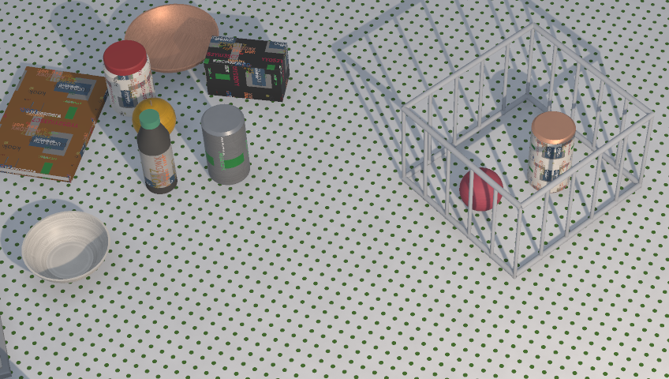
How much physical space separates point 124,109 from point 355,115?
373 mm

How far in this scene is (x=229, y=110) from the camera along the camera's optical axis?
7.837 feet

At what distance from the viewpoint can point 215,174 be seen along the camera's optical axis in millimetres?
2436

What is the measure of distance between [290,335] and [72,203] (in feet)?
1.407

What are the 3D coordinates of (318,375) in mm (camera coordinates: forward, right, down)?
(2222, -23, 262)

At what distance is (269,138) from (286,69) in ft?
0.423

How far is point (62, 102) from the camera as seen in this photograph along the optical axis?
2563mm

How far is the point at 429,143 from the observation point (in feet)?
7.959

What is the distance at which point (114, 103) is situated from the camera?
8.314 ft

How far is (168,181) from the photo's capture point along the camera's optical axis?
243.1 cm

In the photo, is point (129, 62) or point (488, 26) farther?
point (488, 26)

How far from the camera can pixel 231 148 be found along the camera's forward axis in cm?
238.5

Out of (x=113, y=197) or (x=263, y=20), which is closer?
(x=113, y=197)

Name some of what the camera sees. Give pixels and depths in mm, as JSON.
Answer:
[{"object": "ball", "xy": [480, 190], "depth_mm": 2352}, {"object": "bowl", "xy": [65, 246], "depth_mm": 2382}]

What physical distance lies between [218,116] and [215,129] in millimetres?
27

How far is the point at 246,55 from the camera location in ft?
8.293

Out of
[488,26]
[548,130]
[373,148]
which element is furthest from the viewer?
[488,26]

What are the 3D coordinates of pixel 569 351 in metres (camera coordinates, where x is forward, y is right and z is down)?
(2.232, 0.333, 0.230)
